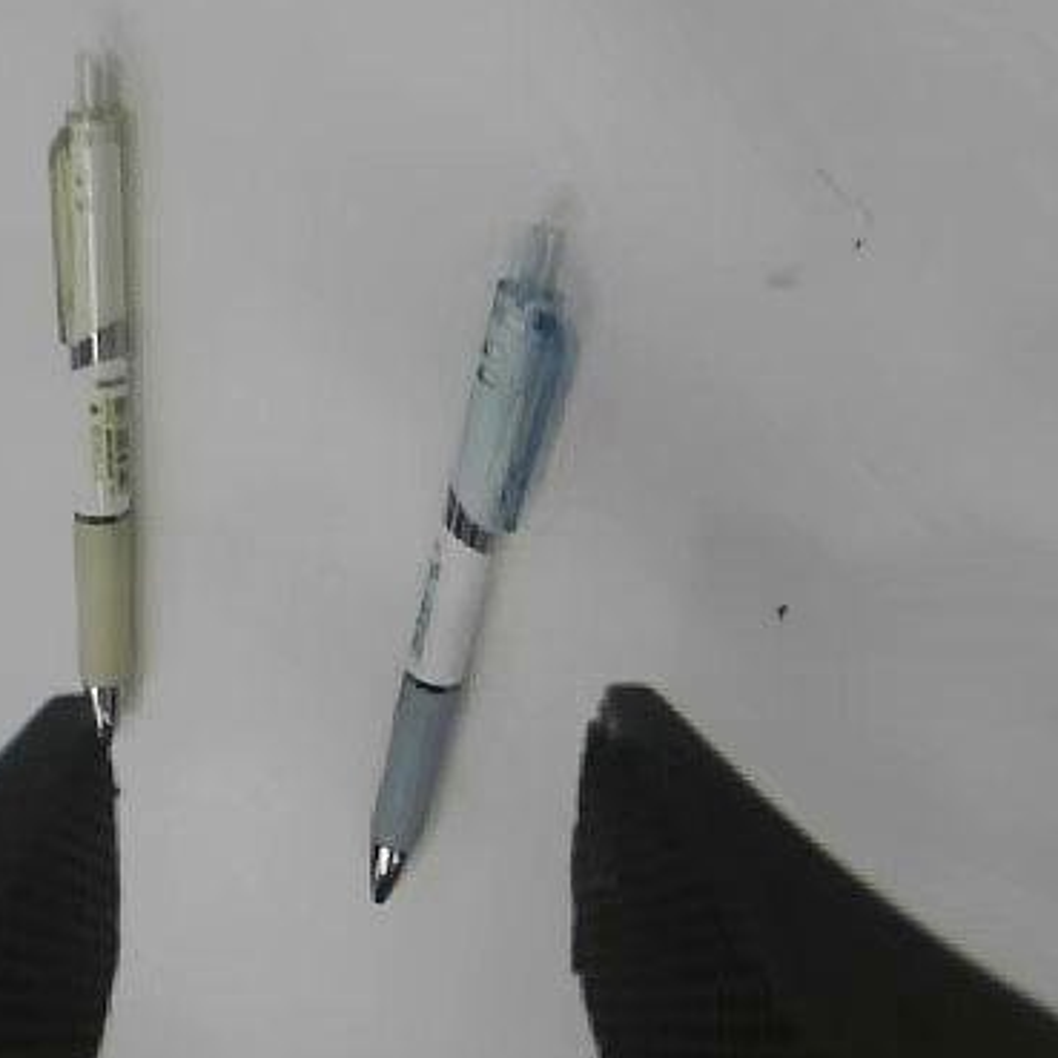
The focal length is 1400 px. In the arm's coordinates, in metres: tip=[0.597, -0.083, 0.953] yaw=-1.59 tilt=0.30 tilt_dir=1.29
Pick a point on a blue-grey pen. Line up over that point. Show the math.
Blue-grey pen: at (523, 368)
Where the gripper would land: (562, 289)
Error right in the image: about -0.006 m
Error up in the image: about -0.014 m
Image right, in the arm's axes = (cos(yaw), sin(yaw)) = (cos(-1.59), sin(-1.59)) = (-0.019, -1.000)
Image up, in the arm's axes = (-sin(yaw), cos(yaw)) = (1.000, -0.019)
Move = error right * image right + error up * image up = -0.006 * (-0.019, -1.000) + (-0.014) * (1.000, -0.019) = (-0.014, 0.006) m
New position = tip + move = (0.597, -0.083) + (-0.014, 0.006) = (0.583, -0.077) m
Distance to move = sqrt((-0.014)^2 + 0.006^2) = 0.015 m
Already lined up (within 0.02 m)? 0.015 < 0.02, so yes
